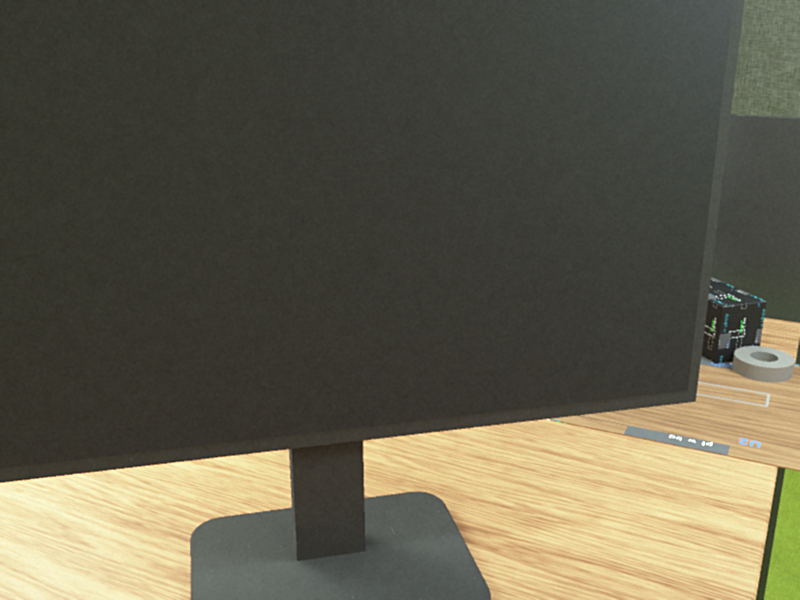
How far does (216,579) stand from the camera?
64.7 centimetres

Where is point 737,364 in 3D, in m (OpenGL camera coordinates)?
(0.410, -0.078, -1.026)

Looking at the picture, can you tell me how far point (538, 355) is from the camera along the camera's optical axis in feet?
2.125

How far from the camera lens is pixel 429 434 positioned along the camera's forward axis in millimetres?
887

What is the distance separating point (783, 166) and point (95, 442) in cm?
107.5

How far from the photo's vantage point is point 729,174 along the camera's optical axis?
1.297 metres

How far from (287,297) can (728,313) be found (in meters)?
0.659

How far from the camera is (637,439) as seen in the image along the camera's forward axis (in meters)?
0.875

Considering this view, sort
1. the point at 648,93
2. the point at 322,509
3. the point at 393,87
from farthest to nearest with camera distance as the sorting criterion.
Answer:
the point at 322,509
the point at 648,93
the point at 393,87

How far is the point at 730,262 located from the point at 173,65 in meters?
1.052

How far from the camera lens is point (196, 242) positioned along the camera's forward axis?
1.835 feet

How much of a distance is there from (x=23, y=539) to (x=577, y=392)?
18.84 inches

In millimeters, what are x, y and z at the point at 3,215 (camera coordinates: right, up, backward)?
(-247, 53, -526)

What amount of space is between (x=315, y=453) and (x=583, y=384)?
216 millimetres

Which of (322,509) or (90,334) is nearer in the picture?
(90,334)

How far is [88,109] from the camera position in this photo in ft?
1.700

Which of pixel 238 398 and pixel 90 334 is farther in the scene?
pixel 238 398

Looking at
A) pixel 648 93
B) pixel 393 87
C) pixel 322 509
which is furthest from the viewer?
pixel 322 509

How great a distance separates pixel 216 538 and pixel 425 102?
392 millimetres

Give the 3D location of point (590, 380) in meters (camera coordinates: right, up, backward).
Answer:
(0.150, -0.063, -0.666)

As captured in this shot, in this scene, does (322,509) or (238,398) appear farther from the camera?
(322,509)

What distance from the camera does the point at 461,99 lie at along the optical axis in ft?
1.871

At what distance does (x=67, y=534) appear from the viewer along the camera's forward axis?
0.720 m
